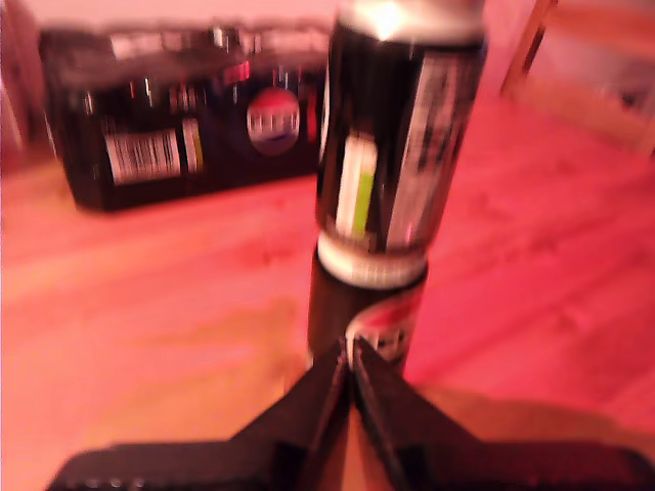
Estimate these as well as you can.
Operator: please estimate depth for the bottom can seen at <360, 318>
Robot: Roughly 23.9 centimetres.
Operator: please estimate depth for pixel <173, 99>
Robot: Roughly 42.3 centimetres.
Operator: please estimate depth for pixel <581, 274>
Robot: Roughly 43.3 centimetres.
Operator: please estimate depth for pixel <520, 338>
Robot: Roughly 35.8 centimetres.
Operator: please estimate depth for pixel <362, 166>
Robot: Roughly 19.1 centimetres.
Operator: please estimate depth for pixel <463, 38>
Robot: Roughly 16.6 centimetres.
